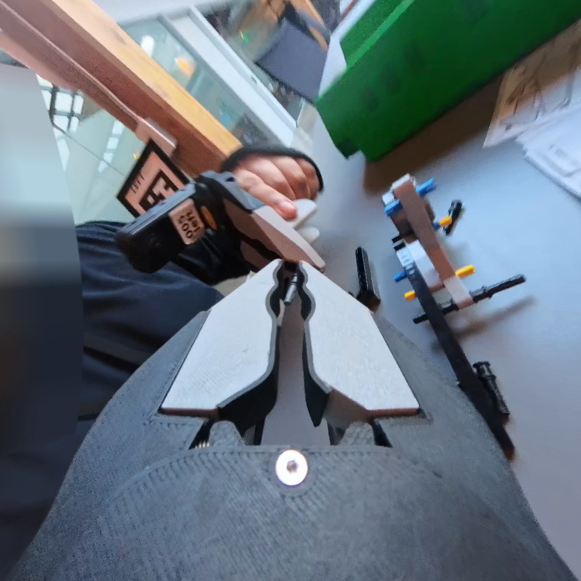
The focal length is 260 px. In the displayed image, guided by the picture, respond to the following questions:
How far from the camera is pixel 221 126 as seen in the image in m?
1.01

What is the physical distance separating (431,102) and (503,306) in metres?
0.23

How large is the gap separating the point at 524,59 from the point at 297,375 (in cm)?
33.8

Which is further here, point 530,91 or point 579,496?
point 530,91

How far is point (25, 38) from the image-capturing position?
2.433 ft

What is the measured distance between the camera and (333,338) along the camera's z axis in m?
0.09

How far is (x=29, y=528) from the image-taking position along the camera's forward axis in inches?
7.84

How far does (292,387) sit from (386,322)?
15.9 cm

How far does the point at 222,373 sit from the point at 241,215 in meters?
0.15

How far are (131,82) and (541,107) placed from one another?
1049 millimetres

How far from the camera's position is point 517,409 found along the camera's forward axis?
4.57 inches

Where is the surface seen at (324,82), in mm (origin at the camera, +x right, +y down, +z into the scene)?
(109, -680, 849)

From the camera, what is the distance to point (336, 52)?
962 millimetres

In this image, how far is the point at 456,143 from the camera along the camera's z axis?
23.5cm

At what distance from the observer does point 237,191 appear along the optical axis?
0.646 ft

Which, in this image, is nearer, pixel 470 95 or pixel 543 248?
pixel 543 248

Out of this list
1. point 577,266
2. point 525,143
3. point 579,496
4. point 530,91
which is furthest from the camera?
point 530,91

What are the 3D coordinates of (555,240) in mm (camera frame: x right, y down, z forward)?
(139, -27, 138)

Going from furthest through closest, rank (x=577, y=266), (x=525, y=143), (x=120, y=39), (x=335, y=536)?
(x=120, y=39) > (x=525, y=143) > (x=577, y=266) > (x=335, y=536)

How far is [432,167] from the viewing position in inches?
9.56

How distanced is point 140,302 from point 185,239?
0.403 ft

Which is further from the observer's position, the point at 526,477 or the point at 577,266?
the point at 577,266

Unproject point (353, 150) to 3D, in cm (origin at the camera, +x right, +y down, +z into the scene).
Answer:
(7.6, -17.1, 31.9)
